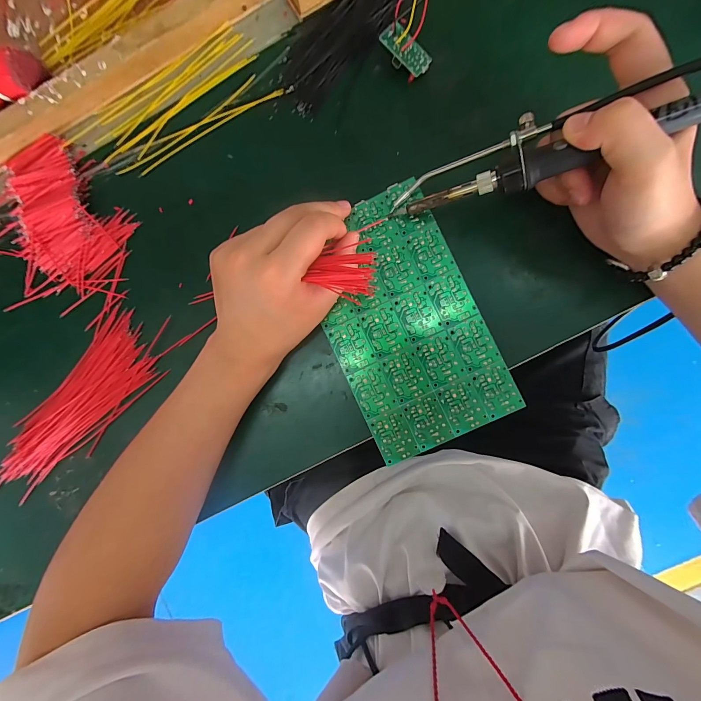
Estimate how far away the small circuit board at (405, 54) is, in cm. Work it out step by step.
Endpoints: (384, 29), (425, 73)
Physical span ≈ 4.2 cm
Span in pixels = sqrt((425 - 384)^2 + (73 - 29)^2) = 60 px
Focal length ≈ 330 px
Distance = focal length * physical span / span in pixels = 330 * 4.2 / 60 = 23.1 cm
